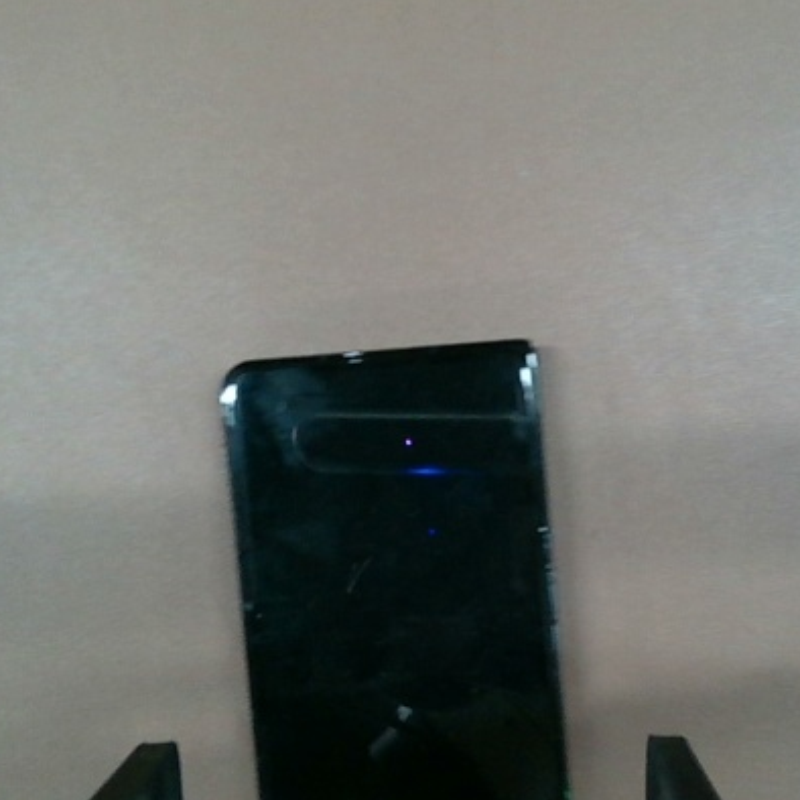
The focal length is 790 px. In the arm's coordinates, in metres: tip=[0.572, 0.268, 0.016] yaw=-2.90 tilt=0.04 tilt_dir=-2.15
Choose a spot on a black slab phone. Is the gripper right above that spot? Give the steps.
Black slab phone: pixel (396, 654)
Going straight down, the gripper lands at: (420, 722)
Gap right in the picture: about -0.005 m
Gap up in the picture: about 0.017 m
Picture right, in the arm's axes = (cos(yaw), sin(yaw)) = (cos(-2.90), sin(-2.90)) = (-0.971, -0.239)
Picture up, in the arm's axes = (-sin(yaw), cos(yaw)) = (0.239, -0.971)
Move = gap right * picture right + gap up * picture up = -0.005 * (-0.971, -0.239) + 0.017 * (0.239, -0.971) = (0.009, -0.015) m
New position = tip + move = (0.572, 0.268) + (0.009, -0.015) = (0.581, 0.253) m
Length of the move = sqrt(0.009^2 + (-0.015)^2) = 0.017 m
Lined up (within 0.02 m)? 0.017 < 0.02, so yes
